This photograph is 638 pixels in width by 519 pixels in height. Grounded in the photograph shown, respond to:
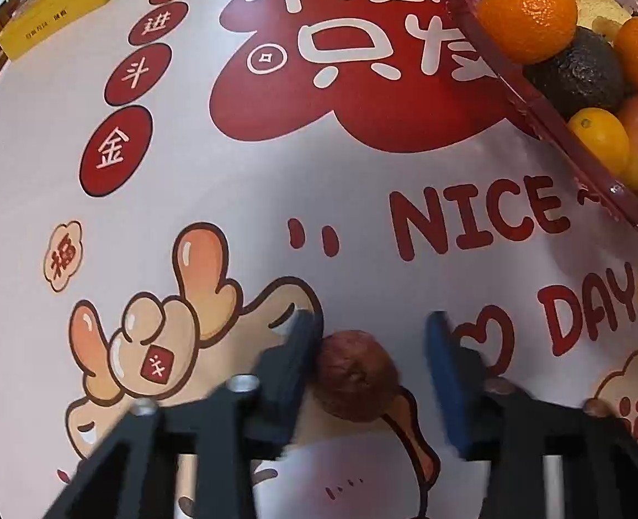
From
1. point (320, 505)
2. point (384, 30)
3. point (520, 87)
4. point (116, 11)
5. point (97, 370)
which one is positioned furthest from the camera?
point (116, 11)

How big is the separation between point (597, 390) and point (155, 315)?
20.6cm

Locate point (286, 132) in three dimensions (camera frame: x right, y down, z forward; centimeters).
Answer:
(-1.8, -6.3, 16.1)

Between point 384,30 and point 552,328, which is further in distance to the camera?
point 384,30

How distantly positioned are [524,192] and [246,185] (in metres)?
0.135

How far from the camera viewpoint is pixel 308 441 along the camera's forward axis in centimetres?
11.9

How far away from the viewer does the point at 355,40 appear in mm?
181

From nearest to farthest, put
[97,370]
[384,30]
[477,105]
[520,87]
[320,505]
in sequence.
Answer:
[520,87] → [320,505] → [97,370] → [477,105] → [384,30]

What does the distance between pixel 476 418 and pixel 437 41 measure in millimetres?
214

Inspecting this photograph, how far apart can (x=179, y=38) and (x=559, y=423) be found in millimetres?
292

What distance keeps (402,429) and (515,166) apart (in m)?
0.136

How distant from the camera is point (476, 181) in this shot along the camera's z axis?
14.6 centimetres

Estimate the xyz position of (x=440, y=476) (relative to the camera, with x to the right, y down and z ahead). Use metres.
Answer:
(0.045, 0.089, 0.110)

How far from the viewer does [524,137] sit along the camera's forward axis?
0.499 ft

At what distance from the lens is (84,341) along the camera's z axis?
0.137 meters

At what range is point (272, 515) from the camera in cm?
11.0

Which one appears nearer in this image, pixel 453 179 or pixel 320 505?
pixel 320 505

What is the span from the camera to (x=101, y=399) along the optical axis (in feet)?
0.420

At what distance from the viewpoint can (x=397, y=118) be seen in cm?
15.9

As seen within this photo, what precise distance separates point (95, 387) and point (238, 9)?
0.861 feet

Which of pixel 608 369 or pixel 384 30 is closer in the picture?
pixel 608 369

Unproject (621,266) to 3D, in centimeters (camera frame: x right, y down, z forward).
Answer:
(15.8, 0.7, 12.6)

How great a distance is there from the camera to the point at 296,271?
0.139 m
